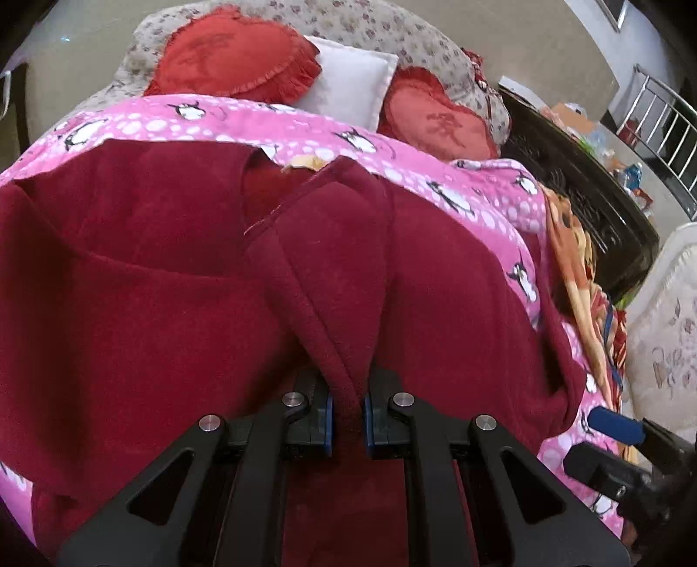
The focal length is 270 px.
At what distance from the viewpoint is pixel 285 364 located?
11.7 cm

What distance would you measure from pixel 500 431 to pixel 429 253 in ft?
0.406

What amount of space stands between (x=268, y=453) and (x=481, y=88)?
1.103 meters

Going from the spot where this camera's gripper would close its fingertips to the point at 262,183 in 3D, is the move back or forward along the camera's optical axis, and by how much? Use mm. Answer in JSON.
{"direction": "forward", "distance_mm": 25}

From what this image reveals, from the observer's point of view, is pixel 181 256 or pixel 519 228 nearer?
pixel 181 256

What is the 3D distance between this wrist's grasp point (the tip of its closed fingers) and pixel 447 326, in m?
0.063

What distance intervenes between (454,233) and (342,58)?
58.5cm

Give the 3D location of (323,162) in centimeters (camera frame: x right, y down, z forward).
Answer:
(-1.5, -8.8, 17.7)

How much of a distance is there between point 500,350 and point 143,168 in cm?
26.3

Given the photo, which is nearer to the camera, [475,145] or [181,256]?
[181,256]

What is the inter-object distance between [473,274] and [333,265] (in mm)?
114

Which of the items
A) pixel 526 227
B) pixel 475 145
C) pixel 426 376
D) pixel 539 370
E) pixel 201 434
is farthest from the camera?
pixel 475 145

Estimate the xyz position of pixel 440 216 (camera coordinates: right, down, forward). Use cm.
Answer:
(7.5, -5.4, 19.8)

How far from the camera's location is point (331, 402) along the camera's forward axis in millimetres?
80

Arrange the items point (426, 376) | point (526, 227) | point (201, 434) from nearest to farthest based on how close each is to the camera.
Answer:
point (201, 434), point (426, 376), point (526, 227)

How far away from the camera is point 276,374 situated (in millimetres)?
115

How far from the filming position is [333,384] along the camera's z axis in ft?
0.283

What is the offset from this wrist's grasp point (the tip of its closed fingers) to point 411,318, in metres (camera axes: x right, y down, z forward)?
(0.036, -0.017, 0.012)

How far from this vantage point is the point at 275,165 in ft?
0.562

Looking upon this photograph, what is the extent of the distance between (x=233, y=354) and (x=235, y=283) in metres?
0.036

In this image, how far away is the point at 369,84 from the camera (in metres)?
0.525

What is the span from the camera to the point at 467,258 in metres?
0.178

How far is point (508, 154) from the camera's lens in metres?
0.927

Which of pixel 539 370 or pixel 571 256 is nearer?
pixel 539 370

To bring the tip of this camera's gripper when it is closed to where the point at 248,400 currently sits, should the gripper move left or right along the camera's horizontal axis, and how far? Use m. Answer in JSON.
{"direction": "left", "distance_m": 0.043}

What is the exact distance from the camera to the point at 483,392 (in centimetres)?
13.8

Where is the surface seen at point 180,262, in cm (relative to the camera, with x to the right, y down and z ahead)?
(-8.5, -1.2, 11.9)
